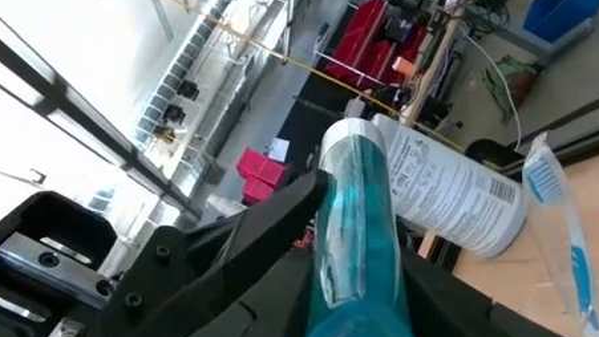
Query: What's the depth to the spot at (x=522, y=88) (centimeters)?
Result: 287.1 centimeters.
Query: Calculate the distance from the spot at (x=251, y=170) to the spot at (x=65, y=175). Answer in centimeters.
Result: 218.7 centimeters.
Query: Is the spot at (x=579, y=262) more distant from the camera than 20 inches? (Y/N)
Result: N.
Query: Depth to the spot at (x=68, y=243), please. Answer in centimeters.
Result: 16.6 centimeters.
